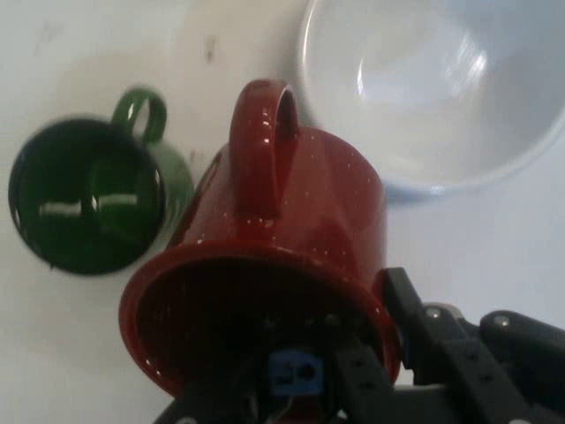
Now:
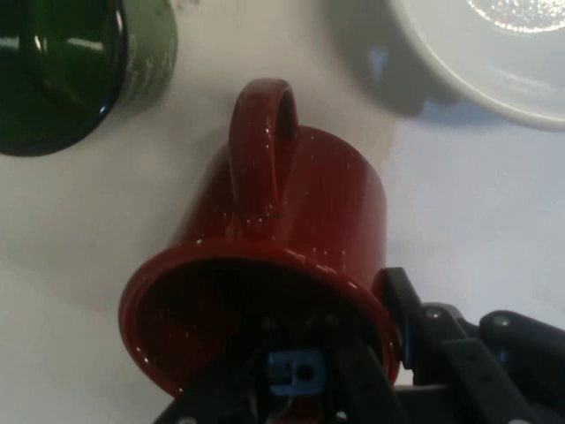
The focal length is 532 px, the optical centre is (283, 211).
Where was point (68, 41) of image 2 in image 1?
[113, 196]
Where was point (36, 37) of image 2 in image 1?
[93, 197]
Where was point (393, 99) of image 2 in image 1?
hidden
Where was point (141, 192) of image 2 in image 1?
hidden
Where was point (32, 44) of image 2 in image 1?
[90, 204]
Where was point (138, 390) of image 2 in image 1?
out of view
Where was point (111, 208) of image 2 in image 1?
hidden
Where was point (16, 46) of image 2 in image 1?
[79, 209]
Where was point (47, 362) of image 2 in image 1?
out of view
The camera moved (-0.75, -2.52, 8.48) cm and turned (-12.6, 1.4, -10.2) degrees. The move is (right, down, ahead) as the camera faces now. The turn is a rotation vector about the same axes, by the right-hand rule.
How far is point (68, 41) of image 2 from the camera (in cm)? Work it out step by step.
Match in image 1: (113, 196)
Lens distortion: small
Corrected for the turn = (113, 196) rotated by (12.6, -1.4, 10.2) degrees = (108, 43)
Shift in x = 108 − 68 = 40 px
Pixels from centre = 108 − 283 = -175 px
Depth = (focal length × move right − pixels from centre × move ahead) ÷ shift = (532 × (-0.75) − (-175) × 8.48) ÷ 40 = (-399 − (-1484)) ÷ 40 = 1085 ÷ 40 = 27.1 cm
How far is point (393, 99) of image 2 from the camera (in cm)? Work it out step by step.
Match in image 1: hidden, so can't triangulate
Estimated depth ≈ 25.4 cm
